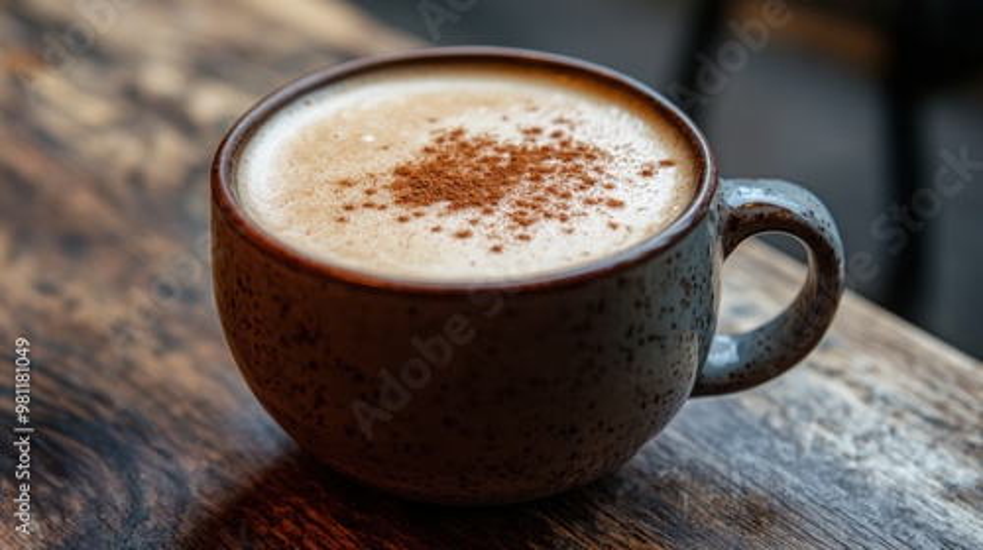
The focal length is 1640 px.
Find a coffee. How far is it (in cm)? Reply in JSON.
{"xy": [464, 171], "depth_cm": 33.7}
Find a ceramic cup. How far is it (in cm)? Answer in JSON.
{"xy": [514, 336], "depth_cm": 29.5}
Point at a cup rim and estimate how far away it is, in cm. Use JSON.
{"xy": [419, 285], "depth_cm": 29.2}
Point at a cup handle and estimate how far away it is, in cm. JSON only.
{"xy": [809, 303], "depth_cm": 34.4}
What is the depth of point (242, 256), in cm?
31.1
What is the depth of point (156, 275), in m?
0.417
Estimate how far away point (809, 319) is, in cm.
34.4
